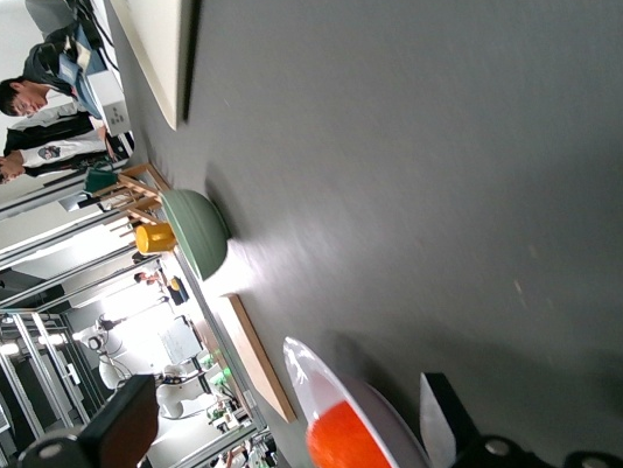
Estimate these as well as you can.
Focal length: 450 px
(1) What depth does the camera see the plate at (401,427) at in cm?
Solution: 30.0cm from the camera.
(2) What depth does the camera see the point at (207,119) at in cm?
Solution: 43.5cm from the camera.
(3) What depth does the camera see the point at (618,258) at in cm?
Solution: 11.6cm from the camera.
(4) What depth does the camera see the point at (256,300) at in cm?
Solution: 62.4cm from the camera.
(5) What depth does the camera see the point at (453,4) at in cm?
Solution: 12.7cm from the camera.
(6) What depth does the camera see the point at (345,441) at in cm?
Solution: 31.2cm from the camera.
